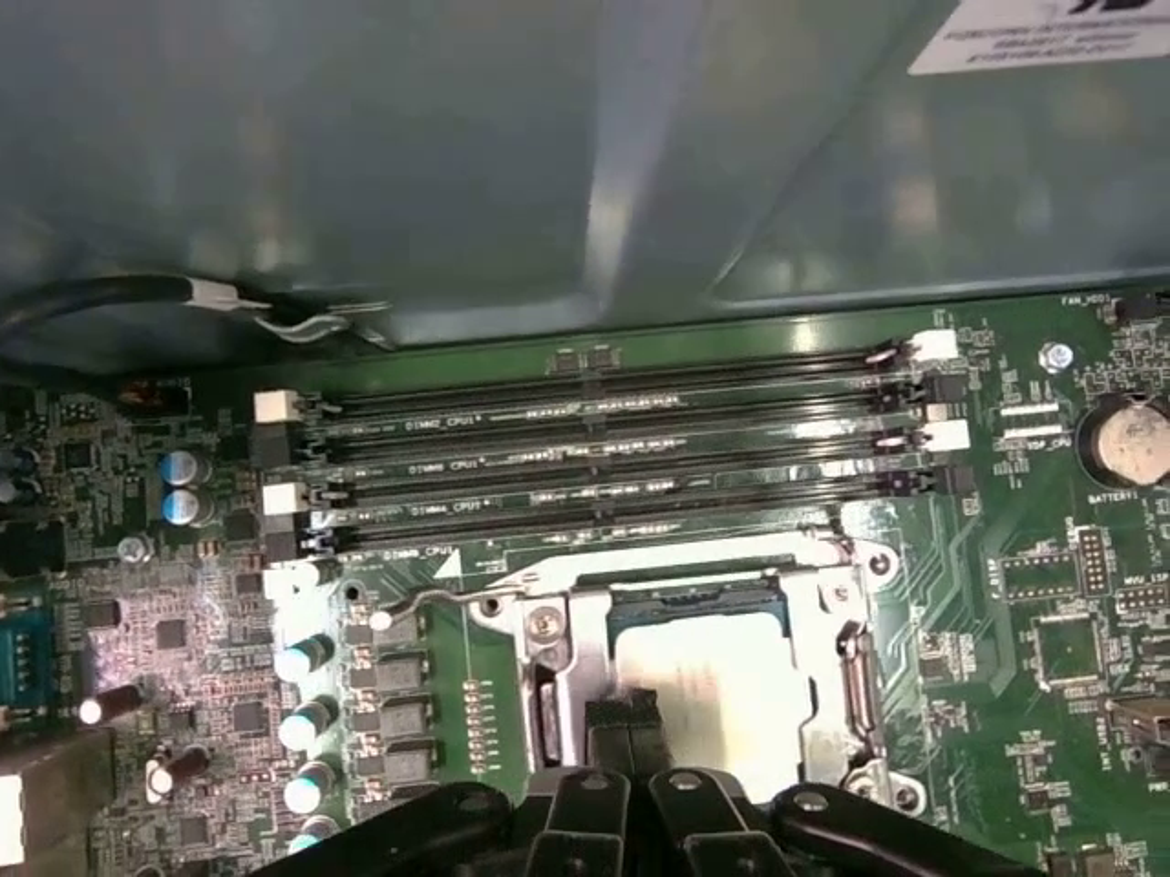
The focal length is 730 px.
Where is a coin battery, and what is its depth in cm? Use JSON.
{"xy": [1119, 439], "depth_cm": 17.5}
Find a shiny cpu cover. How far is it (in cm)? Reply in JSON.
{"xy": [719, 686], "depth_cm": 16.5}
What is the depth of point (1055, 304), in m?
0.183
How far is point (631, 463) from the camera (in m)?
0.174
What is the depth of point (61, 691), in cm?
16.6
